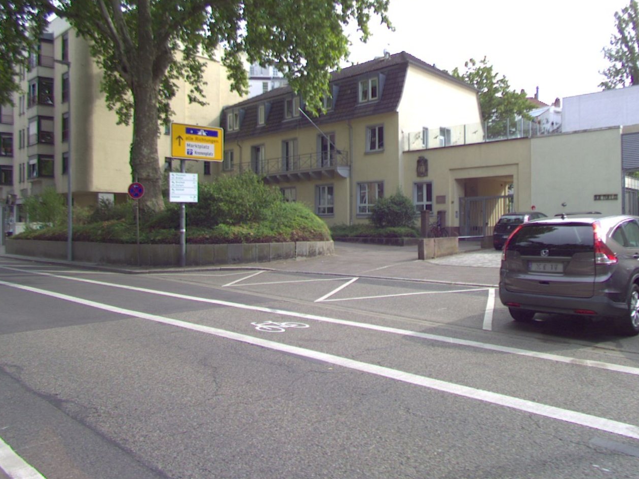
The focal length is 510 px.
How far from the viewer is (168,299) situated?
1154cm

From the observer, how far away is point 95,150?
34361 millimetres

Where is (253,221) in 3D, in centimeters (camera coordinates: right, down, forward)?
(-254, -69, 2013)

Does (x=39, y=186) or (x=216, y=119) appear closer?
(x=39, y=186)

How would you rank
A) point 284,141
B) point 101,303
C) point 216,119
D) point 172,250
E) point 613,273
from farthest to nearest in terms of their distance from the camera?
point 216,119 > point 284,141 > point 172,250 > point 101,303 > point 613,273

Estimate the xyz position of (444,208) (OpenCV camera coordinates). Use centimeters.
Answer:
(673, -161, 2660)

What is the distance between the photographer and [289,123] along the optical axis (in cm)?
3487

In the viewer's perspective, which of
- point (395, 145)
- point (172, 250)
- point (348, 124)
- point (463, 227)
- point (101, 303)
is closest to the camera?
point (101, 303)

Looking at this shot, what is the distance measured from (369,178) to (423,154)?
3.71m

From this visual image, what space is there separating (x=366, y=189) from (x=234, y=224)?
12.1 meters

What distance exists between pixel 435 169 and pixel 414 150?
9.23 feet

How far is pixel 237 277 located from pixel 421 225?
12073 mm

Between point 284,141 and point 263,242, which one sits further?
point 284,141

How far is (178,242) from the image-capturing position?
747 inches

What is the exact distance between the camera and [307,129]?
32.9 meters

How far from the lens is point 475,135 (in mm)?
34567

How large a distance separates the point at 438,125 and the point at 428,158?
498 cm

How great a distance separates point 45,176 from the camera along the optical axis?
128 feet

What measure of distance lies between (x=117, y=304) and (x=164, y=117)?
21.9 meters

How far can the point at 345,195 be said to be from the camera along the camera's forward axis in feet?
101

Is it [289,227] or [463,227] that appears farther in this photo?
[463,227]

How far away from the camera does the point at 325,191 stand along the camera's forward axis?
3225 centimetres

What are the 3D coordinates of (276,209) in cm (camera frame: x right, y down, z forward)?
(-173, -120, 2089)
